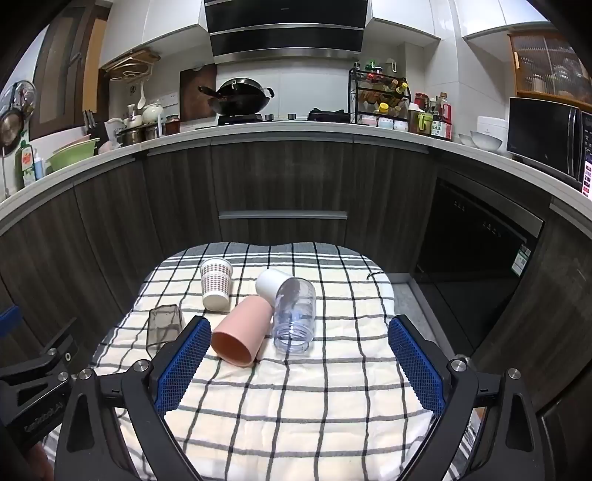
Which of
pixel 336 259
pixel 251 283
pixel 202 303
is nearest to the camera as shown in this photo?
pixel 202 303

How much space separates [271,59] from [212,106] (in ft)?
1.814

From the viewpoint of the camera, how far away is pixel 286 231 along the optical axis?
1.062m

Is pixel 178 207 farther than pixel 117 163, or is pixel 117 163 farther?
pixel 178 207

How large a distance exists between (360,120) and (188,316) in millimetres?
1226

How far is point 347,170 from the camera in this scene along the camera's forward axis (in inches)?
35.86

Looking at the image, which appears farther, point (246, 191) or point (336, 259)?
point (246, 191)

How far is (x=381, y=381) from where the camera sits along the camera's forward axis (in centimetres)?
29.3

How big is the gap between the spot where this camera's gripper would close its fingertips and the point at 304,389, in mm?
226

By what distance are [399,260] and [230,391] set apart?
3.556 ft

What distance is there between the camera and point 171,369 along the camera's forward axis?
0.068m

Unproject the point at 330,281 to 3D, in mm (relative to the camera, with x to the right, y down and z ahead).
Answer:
(69, 62, 509)

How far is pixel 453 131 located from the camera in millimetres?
819

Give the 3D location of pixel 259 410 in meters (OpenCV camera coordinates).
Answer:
(-0.056, 0.214, 0.257)

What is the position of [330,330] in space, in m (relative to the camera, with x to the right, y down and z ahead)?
(0.055, 0.136, 0.389)

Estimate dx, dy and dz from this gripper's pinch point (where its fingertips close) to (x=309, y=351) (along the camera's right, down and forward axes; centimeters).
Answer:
(1.5, 12.3, 22.2)

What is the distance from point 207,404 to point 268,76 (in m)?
1.610

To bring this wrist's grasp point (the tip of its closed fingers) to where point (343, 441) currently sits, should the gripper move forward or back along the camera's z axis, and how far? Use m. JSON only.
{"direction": "forward", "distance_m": 0.086}

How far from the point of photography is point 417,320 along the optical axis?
0.984 m

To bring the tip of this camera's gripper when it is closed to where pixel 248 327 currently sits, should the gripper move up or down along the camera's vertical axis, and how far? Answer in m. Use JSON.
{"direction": "down", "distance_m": 0.071}

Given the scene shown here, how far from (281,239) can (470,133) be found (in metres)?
1.020

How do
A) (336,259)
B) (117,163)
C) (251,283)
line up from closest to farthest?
(251,283) < (336,259) < (117,163)

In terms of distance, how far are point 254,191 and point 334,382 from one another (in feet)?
2.789

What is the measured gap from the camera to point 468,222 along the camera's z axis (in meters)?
0.666

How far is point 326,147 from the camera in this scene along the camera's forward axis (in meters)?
0.861

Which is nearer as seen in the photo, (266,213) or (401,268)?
(266,213)

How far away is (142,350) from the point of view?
0.314m
